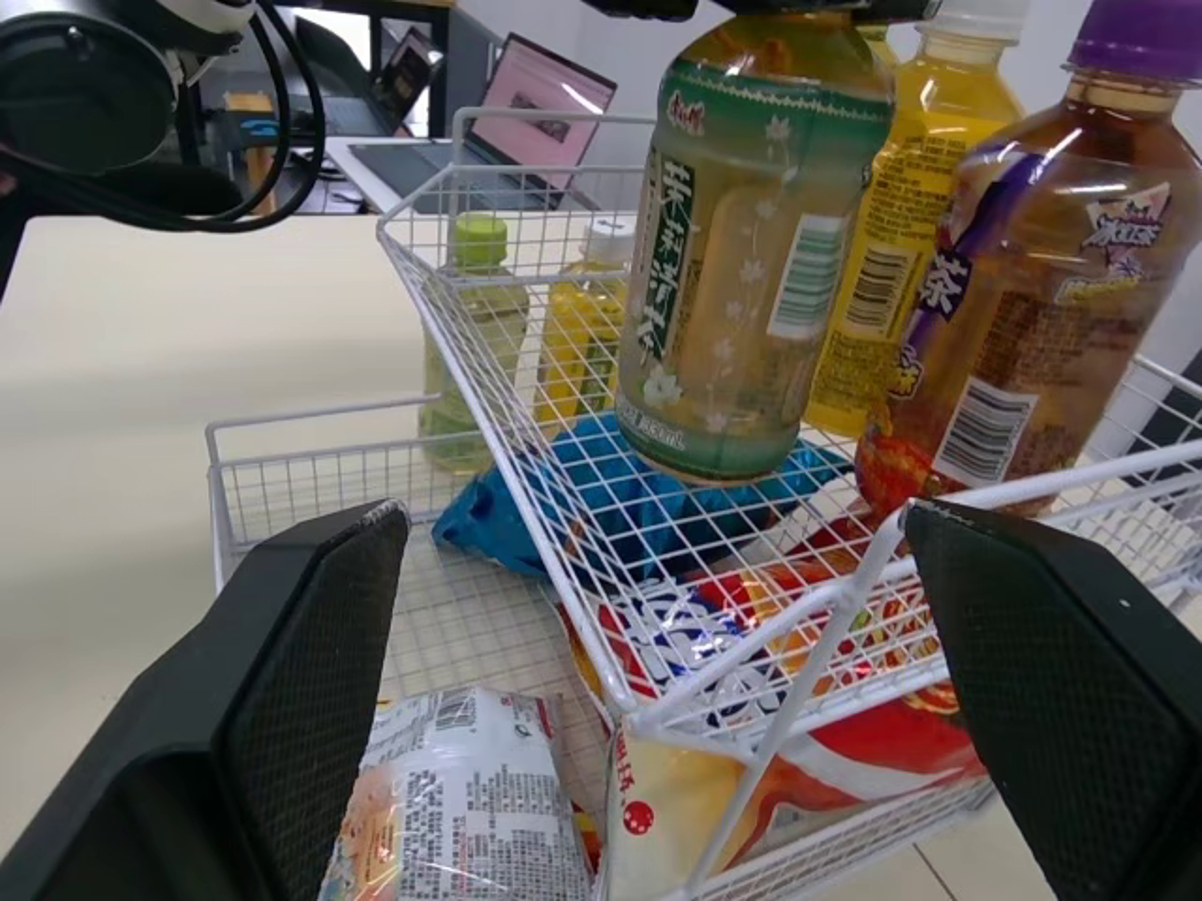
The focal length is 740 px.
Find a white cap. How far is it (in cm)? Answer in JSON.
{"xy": [607, 239], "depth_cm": 40.6}
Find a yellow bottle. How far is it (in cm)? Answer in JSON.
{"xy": [953, 94], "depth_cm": 22.3}
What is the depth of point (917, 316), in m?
0.21
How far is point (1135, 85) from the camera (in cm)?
17.5
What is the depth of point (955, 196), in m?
0.20
